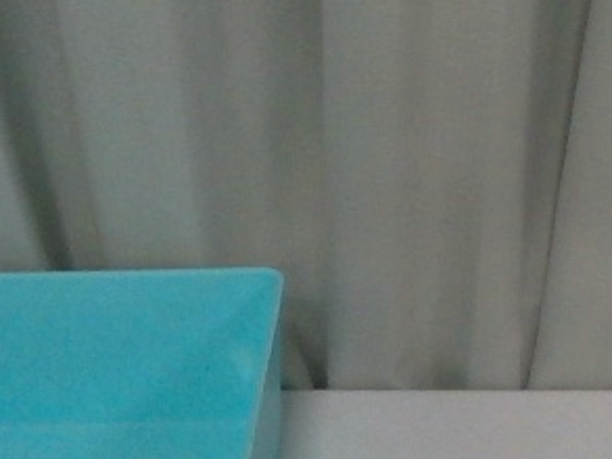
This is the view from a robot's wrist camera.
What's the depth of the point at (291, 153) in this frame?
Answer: approx. 17.9 inches
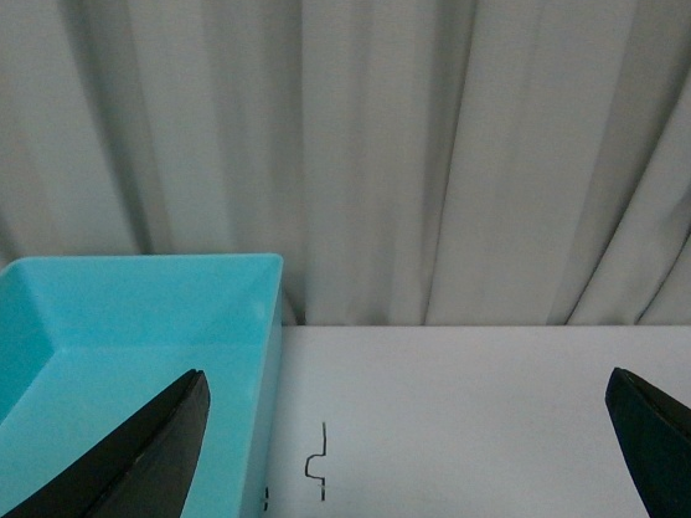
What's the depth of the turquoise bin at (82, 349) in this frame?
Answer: approx. 19.2 inches
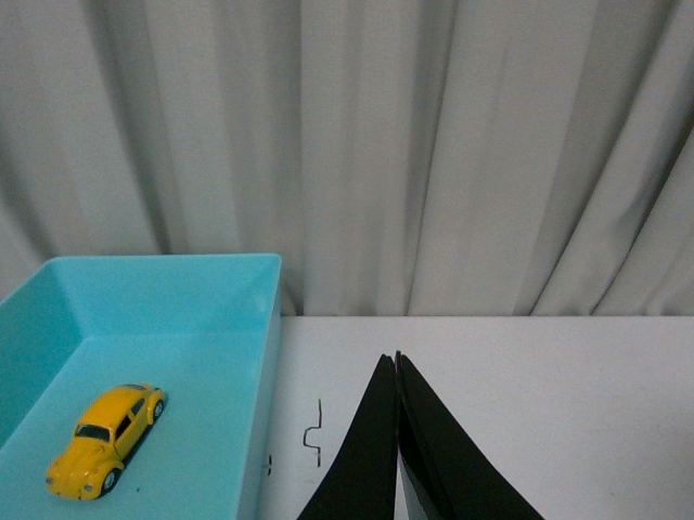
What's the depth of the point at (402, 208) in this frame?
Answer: approx. 17.7 inches
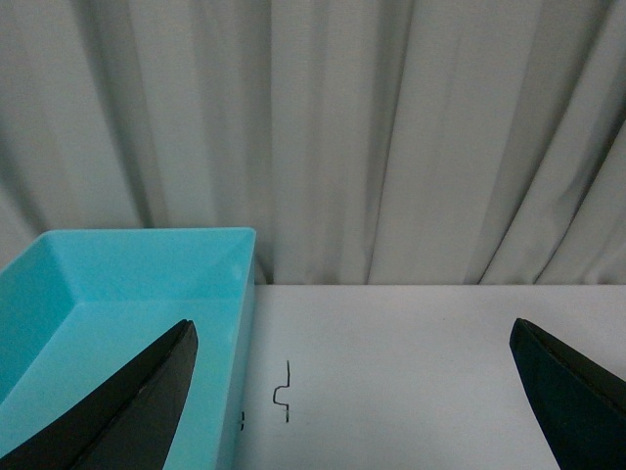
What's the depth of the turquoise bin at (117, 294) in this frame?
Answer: approx. 19.0 inches
